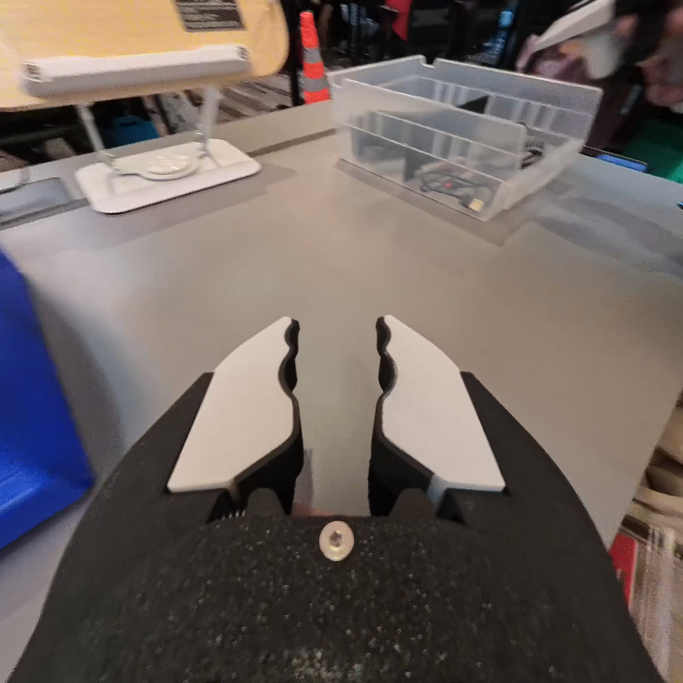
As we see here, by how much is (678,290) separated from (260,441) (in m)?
0.423

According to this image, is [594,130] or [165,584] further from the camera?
[594,130]

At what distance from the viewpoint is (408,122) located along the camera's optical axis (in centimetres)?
34.6

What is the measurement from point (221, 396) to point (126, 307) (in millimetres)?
242

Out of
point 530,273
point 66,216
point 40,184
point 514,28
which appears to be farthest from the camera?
point 514,28

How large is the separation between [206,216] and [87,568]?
1.253 ft

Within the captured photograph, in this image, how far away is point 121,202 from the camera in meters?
0.362

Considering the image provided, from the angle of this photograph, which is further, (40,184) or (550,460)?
(40,184)

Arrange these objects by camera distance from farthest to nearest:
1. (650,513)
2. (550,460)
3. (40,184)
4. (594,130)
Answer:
(594,130) → (40,184) → (650,513) → (550,460)

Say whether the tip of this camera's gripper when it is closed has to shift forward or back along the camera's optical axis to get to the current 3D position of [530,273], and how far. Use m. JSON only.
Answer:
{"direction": "forward", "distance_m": 0.154}

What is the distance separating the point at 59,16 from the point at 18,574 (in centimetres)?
42.4

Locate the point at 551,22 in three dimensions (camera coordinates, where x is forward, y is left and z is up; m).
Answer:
(1.406, -1.029, 1.563)

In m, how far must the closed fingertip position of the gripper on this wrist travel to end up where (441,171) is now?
0.320

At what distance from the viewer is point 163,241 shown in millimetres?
321

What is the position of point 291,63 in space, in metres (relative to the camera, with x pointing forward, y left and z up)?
(2.349, 0.413, 2.282)

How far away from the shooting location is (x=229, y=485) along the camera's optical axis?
0.061 meters

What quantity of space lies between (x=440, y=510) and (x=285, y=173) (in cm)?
48.2

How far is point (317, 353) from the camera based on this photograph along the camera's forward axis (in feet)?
0.763

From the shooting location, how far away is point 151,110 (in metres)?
1.922

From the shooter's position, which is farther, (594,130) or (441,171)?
(594,130)

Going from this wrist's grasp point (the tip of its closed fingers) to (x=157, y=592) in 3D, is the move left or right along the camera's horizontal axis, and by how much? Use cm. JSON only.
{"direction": "left", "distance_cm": 2.6}

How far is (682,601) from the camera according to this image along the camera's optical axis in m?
0.146

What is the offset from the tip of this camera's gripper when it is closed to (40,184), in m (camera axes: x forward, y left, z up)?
(0.253, 0.414, 0.207)

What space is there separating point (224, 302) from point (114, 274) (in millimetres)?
126

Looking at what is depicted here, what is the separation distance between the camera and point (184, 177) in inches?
16.09

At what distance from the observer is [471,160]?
0.322 metres

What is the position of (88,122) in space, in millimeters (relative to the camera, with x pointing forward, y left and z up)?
(312, 276, 239)
